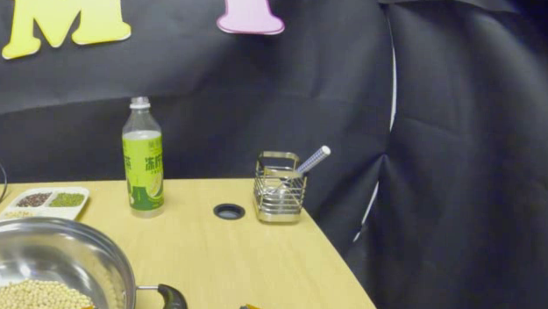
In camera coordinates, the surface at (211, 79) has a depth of 67.3 centimeters.
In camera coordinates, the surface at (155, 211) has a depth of 42.0 centimeters.
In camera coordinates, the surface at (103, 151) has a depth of 60.6 centimeters.
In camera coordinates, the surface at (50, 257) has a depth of 21.5 centimeters.
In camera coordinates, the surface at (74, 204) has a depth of 39.0 centimeters.
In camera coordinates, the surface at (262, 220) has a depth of 45.1 centimeters.
